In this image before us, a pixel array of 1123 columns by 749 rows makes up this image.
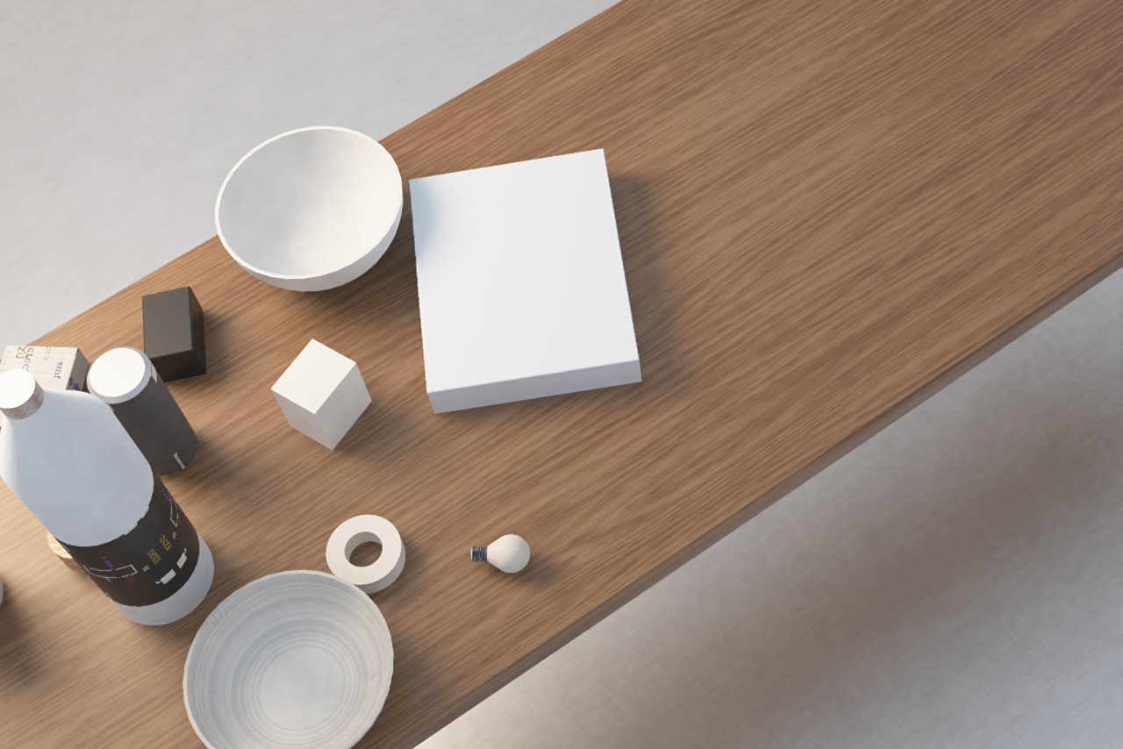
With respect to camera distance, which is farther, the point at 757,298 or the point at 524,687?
the point at 524,687

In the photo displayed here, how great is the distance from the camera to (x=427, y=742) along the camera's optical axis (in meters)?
1.894

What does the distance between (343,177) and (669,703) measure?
0.780m

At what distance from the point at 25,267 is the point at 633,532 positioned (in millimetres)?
1376

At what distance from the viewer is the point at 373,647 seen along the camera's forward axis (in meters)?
1.245

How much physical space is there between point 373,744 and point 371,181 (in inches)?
21.00

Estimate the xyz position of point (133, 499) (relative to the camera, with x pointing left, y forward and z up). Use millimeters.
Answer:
(313, 1153, -92)

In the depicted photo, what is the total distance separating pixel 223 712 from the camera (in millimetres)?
1233

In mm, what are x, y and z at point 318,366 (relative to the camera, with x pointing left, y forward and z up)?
(206, 1332, 7)

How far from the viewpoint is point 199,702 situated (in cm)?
122.3

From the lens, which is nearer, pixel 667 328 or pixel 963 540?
pixel 667 328

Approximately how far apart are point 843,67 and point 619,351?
0.399 meters

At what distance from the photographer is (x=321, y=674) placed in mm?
1253

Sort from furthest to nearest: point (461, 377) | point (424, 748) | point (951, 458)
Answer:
point (951, 458) > point (424, 748) > point (461, 377)

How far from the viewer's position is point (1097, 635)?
6.150 ft

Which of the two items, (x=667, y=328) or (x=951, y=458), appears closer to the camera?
(x=667, y=328)

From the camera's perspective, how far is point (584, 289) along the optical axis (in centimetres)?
137.6

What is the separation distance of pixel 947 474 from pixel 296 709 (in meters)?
1.044

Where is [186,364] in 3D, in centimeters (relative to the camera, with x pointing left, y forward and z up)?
(33.3, 139.8, 0.9)

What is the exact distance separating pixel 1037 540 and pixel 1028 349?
0.911 feet

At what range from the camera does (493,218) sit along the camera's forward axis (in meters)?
1.426

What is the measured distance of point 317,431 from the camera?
134.6 centimetres

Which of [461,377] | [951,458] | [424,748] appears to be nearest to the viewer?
[461,377]
